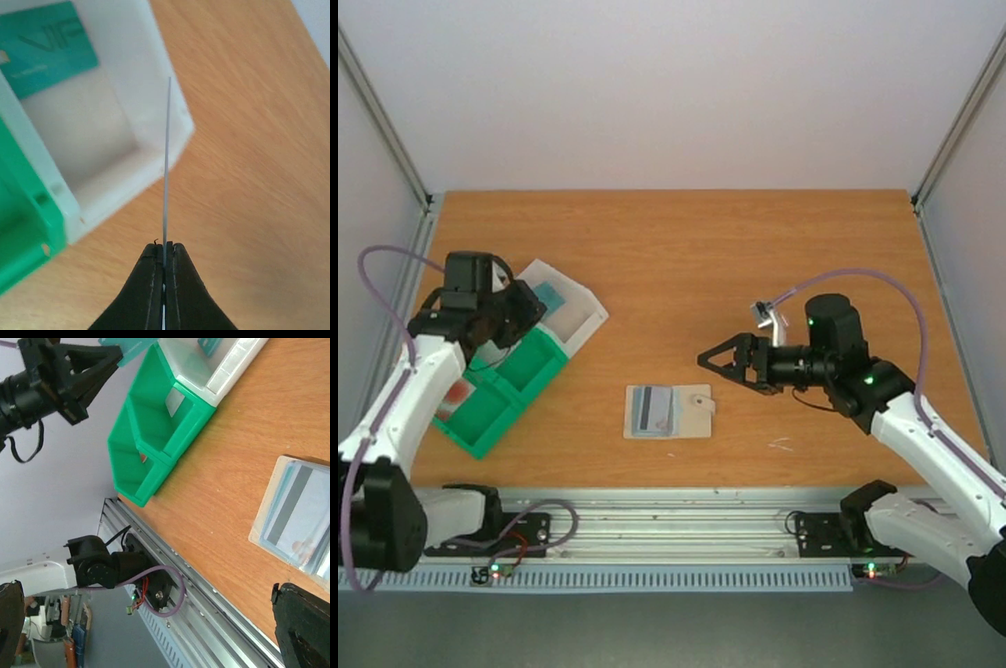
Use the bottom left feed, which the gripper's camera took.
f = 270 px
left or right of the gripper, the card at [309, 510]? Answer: I'm going with right.
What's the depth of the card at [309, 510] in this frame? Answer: It's 25.2 centimetres away.
